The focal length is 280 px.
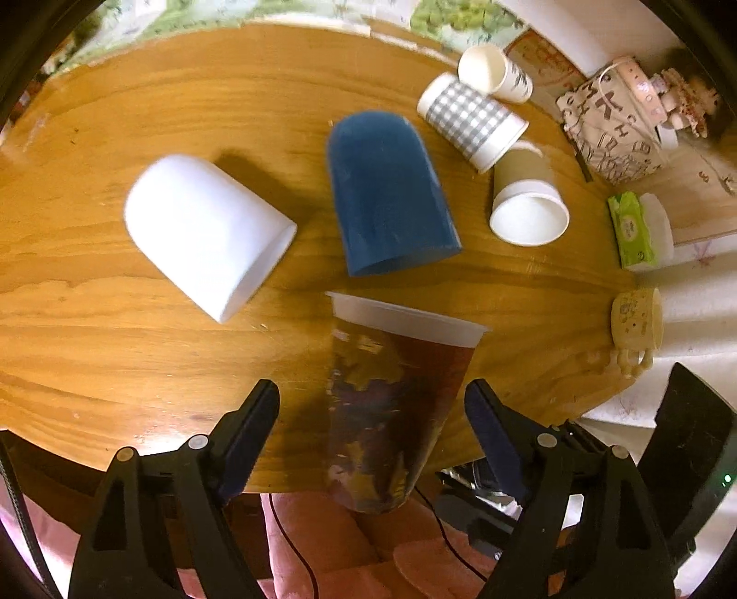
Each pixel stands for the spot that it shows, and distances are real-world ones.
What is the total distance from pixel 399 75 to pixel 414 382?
0.972 ft

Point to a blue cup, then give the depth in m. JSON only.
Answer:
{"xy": [387, 194], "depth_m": 0.143}

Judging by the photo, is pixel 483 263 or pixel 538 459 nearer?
pixel 538 459

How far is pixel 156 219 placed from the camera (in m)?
0.10

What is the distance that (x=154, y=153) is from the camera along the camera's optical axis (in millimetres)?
145

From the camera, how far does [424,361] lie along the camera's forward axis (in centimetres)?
10.9

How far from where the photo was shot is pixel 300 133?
0.602 ft

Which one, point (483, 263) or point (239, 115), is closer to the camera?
point (239, 115)

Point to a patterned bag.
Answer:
(613, 129)

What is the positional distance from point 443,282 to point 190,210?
17.6cm

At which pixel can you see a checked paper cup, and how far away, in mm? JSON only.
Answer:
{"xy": [470, 120], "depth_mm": 181}

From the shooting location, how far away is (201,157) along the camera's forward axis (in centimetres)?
15.8

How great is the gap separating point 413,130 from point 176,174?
0.467ft

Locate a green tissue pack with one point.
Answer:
(631, 231)

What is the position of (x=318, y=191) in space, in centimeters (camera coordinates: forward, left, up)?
(18.5, 3.5, 8.2)

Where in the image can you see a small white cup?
[493, 74]

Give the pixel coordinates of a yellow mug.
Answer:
[636,323]

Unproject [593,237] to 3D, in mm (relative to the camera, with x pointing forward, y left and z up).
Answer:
(311, -332, 104)

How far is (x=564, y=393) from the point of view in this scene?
25.9cm

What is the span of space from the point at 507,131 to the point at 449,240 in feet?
0.41

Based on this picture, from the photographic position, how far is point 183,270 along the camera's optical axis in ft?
0.37

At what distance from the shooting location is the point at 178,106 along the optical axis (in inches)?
5.91

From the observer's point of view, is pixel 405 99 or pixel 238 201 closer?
pixel 238 201
